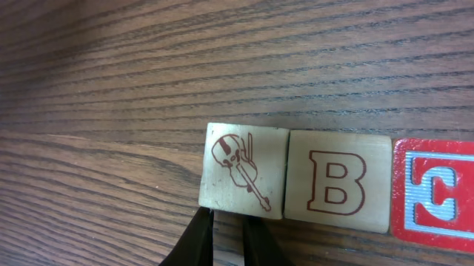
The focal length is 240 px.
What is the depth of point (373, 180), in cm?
7.1
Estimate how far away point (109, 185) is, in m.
0.132
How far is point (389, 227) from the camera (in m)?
0.070
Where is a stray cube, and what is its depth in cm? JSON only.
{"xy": [242, 180], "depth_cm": 8.2}
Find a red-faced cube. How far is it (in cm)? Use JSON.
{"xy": [433, 162], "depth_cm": 6.8}
